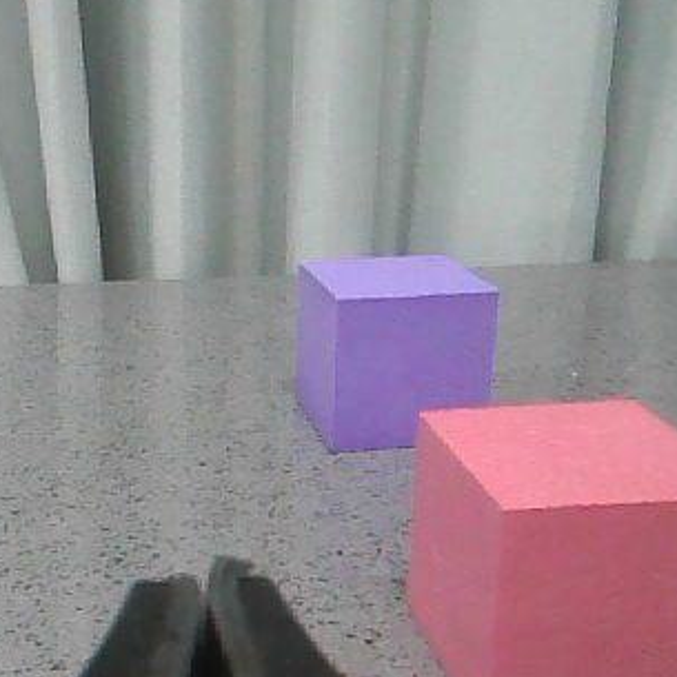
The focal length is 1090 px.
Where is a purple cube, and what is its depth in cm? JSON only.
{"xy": [398, 334], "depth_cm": 39.3}
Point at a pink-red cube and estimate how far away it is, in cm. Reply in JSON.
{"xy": [584, 547], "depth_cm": 23.6}
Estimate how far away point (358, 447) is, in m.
0.407
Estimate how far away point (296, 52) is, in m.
0.638
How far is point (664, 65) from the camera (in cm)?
65.6
